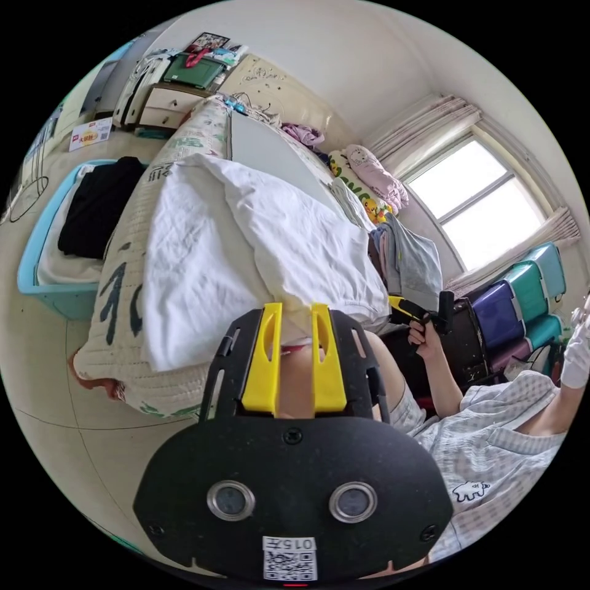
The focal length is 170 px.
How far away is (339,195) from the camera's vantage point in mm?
886

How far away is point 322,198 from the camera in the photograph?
25.47 inches

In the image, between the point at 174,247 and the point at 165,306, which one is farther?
the point at 174,247

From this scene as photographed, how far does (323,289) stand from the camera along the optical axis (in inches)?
11.64

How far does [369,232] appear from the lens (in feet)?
2.79

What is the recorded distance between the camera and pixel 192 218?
7.44 inches

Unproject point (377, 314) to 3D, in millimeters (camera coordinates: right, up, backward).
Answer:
(229, -36, -455)

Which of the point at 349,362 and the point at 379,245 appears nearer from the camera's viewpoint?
the point at 349,362

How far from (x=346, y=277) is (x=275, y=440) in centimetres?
37.2

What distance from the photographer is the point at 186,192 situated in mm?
204

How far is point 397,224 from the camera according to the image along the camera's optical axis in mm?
654

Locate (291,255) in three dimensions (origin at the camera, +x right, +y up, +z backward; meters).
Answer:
(-0.009, 0.073, -0.268)

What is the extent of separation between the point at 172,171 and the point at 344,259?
430 millimetres

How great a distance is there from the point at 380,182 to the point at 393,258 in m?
1.22

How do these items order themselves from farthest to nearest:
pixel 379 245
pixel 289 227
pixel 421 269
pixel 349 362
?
pixel 379 245, pixel 421 269, pixel 289 227, pixel 349 362

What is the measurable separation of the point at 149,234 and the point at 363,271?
489 mm

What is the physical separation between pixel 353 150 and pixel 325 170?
633 mm

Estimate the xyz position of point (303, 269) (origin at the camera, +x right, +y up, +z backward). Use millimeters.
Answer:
(12, 52, -277)

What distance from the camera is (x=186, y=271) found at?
15.0 cm

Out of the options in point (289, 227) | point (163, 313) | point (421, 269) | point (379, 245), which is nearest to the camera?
point (163, 313)

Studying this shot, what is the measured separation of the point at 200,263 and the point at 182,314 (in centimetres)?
6.2

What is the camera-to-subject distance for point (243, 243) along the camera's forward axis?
0.723 feet

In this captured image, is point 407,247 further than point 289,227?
Yes
